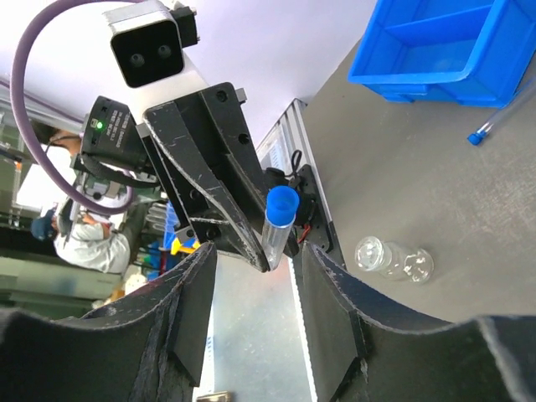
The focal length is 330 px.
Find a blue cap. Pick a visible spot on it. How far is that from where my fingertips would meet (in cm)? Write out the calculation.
Where the fingertips would meet: pixel (259, 248), depth ≈ 14.9 cm
Blue cap: pixel (283, 198), depth ≈ 12.8 cm
Ahead = object depth - fingertip depth = 12.8 - 14.9 = -2.1 cm
Right of the fingertips ≈ 1.0 cm
Down from the fingertips ≈ -2.2 cm
Distance = sqrt(ahead^2 + right^2 + down^2) = sqrt((-2.1)^2 + 1.0^2 + (-2.2)^2) = 3.2 cm
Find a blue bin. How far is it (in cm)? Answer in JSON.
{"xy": [450, 59], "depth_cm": 43.2}
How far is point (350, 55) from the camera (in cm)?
63.7
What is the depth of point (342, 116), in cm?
61.0
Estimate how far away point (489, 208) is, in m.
0.35
